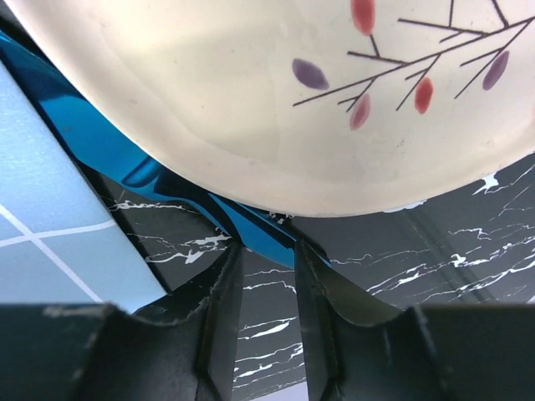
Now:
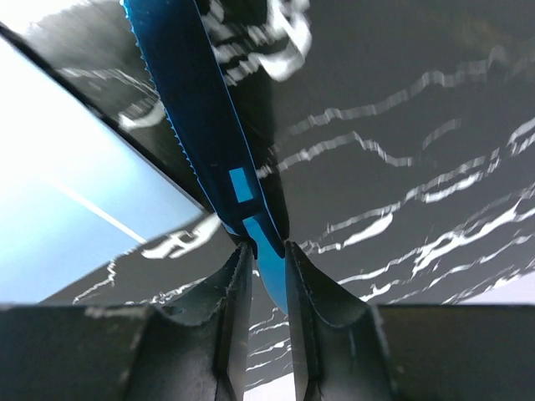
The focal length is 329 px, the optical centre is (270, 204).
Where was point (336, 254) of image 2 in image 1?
[243, 342]
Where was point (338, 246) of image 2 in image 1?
[247, 338]
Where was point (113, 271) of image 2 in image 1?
hidden
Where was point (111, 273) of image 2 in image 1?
hidden
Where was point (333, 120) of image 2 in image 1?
[273, 273]
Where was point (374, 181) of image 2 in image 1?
[285, 304]
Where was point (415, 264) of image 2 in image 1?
[294, 351]
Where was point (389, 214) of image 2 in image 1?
[287, 321]
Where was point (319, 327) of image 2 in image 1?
on the gripper
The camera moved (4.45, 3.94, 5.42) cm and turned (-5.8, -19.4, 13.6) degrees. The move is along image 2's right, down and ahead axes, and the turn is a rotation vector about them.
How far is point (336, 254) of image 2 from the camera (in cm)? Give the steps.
Match in image 1: (243, 342)
Lens distortion: small
With the camera's turn undone = (243, 342) rotated by (5.8, 19.4, -13.6) degrees = (385, 299)
Disparity in x = 385 - 336 = 49 px
Pixels from centre = 385 - 270 = 115 px
Depth = (focal length * move right - pixels from centre * move ahead) / disparity = (329 * 4.45 - 115 * 5.42) / 49 = (1464.05 - 623.3) / 49 = 840.75 / 49 = 17.2 cm
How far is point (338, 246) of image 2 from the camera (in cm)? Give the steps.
Match in image 1: (247, 338)
Lens distortion: small
With the camera's turn undone = (247, 338) rotated by (5.8, 19.4, -13.6) degrees = (388, 294)
Disparity in x = 388 - 338 = 50 px
Pixels from centre = 388 - 270 = 118 px
Depth = (focal length * move right - pixels from centre * move ahead) / disparity = (329 * 4.45 - 118 * 5.42) / 50 = (1464.05 - 639.56) / 50 = 824.49 / 50 = 16.5 cm
